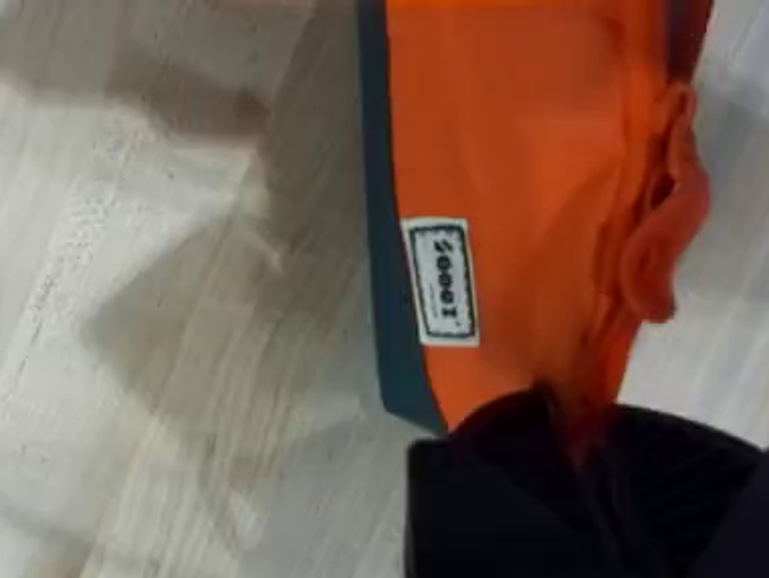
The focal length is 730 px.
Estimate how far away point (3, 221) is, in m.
0.222
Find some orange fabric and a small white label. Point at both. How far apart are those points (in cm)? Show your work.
Orange fabric: at (541, 100), depth ≈ 17.2 cm
Small white label: at (436, 241), depth ≈ 19.7 cm
Gap across the image ≈ 3.7 cm
Depth gap = 19.7 − 17.2 = 2.5 cm
Straight-line distance = √(gap across the image² + depth gap²) = √(3.7² + 2.5²) = 4.5 cm
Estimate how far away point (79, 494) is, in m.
0.246
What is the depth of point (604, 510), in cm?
14.7
